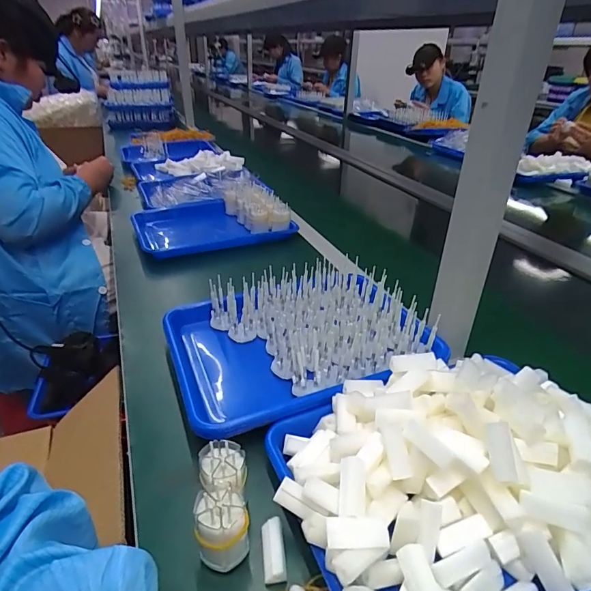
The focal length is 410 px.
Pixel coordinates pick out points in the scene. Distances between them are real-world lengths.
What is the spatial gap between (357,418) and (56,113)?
2.595m

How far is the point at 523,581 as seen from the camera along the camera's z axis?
0.322m

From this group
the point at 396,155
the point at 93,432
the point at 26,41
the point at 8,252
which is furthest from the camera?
the point at 396,155

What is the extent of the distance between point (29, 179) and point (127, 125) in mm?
1240

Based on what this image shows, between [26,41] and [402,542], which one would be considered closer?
[402,542]

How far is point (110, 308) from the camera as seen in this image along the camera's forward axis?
1.125 metres

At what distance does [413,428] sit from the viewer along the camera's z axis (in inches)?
14.14

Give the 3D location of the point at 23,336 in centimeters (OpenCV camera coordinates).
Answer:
(-70.1, 10.5, 106.9)

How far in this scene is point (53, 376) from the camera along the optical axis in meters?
0.877

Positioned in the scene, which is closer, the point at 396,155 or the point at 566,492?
the point at 566,492

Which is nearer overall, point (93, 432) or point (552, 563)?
point (552, 563)

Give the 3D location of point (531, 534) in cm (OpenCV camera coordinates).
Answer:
(18.3, 18.5, 32.1)

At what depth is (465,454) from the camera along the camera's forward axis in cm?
34.3

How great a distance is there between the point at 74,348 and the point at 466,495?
83.8cm

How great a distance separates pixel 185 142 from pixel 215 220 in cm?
77.4

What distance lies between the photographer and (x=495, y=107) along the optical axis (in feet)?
1.367

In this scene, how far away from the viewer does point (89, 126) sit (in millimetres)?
2475

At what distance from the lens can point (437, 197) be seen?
1.195m

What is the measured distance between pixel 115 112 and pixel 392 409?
2.261m

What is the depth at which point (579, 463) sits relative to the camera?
33.9 cm

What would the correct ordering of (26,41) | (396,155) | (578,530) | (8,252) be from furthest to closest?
1. (396,155)
2. (26,41)
3. (8,252)
4. (578,530)

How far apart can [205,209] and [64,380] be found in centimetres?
50.4

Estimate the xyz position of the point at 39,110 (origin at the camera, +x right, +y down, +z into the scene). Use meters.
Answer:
(-1.380, -0.997, 2.237)
